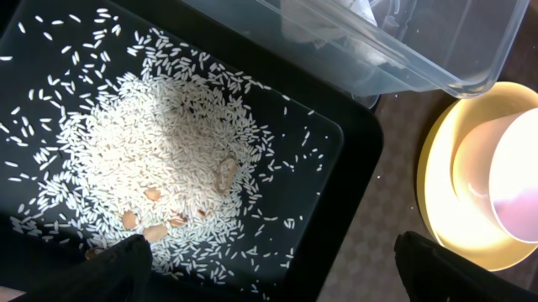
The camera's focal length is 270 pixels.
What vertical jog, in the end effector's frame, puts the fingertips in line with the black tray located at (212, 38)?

6.0 cm up.

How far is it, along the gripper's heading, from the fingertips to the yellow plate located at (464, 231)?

14.3 cm.

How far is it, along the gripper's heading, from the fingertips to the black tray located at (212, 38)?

13.2 cm.

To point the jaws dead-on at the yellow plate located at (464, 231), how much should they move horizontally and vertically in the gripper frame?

19.9 cm to the right / 12.4 cm down.

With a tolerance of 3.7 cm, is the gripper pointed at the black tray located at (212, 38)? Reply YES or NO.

NO.

